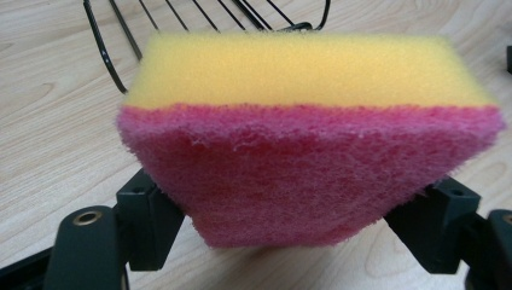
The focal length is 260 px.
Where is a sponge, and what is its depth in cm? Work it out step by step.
Location: (290, 129)
Edges: (123, 141), (495, 137)
Size in the image = sqrt((495 - 123)**2 + (141 - 137)**2) = 372 px
Real size ~ 5.5 cm
Depth = focal length * real size / size in the image = 260 * 5.5 / 372 = 3.8 cm
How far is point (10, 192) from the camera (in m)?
0.15
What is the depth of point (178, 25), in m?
0.23
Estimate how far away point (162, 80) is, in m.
0.04
